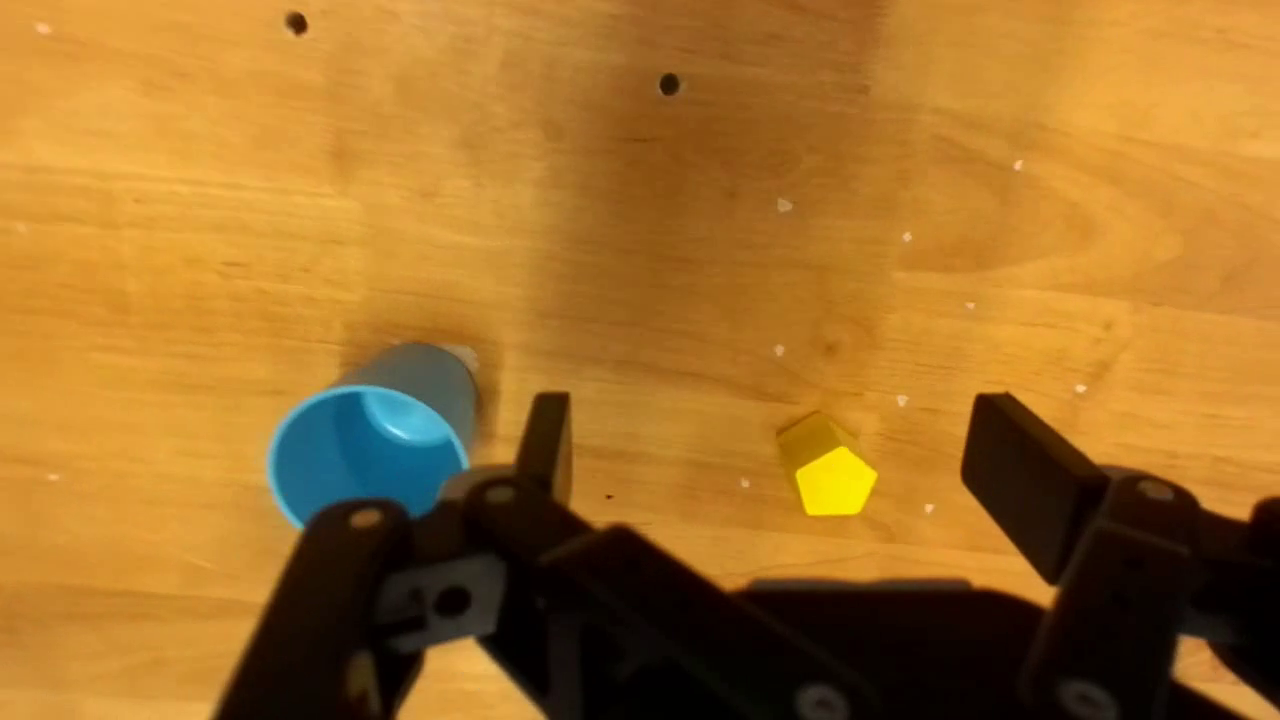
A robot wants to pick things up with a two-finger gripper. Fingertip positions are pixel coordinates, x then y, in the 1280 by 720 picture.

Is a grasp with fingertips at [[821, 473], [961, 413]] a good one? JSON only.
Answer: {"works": false, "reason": "finger_hits_object"}

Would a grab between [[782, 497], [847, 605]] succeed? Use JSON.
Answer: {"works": false, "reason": "finger_hits_object"}

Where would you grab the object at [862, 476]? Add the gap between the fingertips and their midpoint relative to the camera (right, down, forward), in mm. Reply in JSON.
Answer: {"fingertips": [[770, 486], [871, 430]], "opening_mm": 60, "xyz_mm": [93, 50, 383]}

